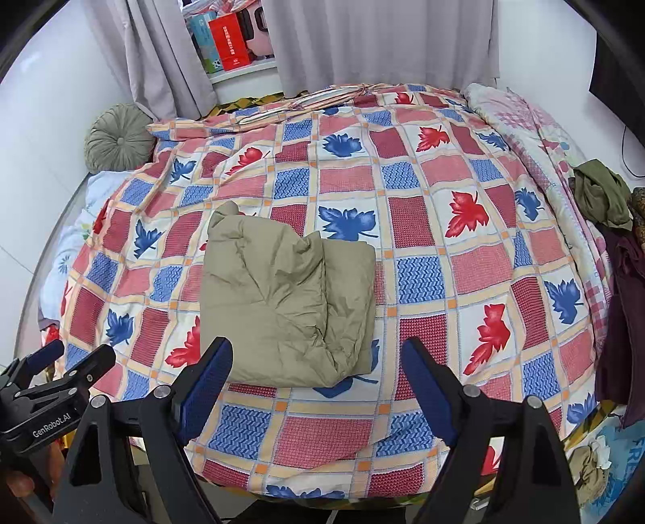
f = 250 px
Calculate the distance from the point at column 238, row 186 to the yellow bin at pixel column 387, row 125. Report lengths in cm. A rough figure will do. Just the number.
No yellow bin in this image.

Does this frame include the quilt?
Yes.

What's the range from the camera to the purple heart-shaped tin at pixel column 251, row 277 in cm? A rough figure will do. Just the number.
Not visible.

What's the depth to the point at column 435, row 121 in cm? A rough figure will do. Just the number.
64

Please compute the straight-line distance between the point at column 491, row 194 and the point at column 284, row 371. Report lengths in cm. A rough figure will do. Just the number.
64

